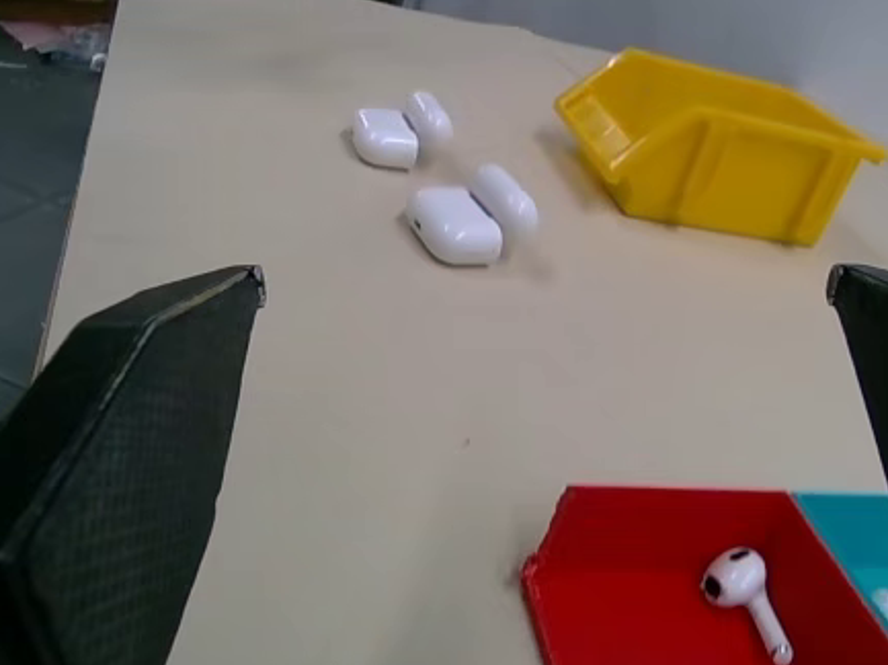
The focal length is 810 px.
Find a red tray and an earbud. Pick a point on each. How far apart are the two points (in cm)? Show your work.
Red tray: at (634, 645), depth ≈ 20.5 cm
Earbud: at (735, 577), depth ≈ 22.0 cm
Difference across the image ≈ 3.2 cm
Depth difference = 22.0 − 20.5 = 1.5 cm
Distance = √(difference across the image² + depth difference²) = √(3.2² + 1.5²) = 3.5 cm
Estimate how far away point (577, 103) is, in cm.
52.7
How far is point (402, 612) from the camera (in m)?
0.199
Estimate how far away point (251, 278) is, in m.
0.099
